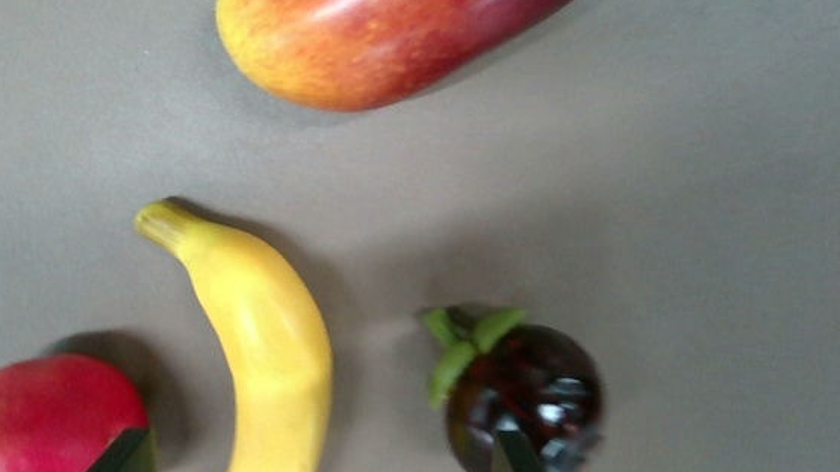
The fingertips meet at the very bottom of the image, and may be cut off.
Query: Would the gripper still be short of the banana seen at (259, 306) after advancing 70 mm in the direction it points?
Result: No
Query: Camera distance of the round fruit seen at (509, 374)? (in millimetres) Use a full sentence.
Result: Along the camera's viewing axis, the round fruit seen at (509, 374) is 196 mm out.
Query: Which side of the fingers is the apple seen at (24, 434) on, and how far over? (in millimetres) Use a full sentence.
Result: I need to move sideways to line up with the apple seen at (24, 434), and the move is 108 mm left.
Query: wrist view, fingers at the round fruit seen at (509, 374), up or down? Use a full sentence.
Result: Judging by the wrist camera, the tool tip reaches alignment with the round fruit seen at (509, 374) by moving up.
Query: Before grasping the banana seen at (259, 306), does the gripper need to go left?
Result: Yes
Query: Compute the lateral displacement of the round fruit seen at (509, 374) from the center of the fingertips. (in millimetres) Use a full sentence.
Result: The horizontal offset in the image from the tool tip to the round fruit seen at (509, 374) is 60 mm right.
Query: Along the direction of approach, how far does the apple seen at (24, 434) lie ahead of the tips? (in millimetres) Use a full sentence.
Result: Counting only the direction the gripper points, the apple seen at (24, 434) is ahead of the jaw tips by 40 mm.
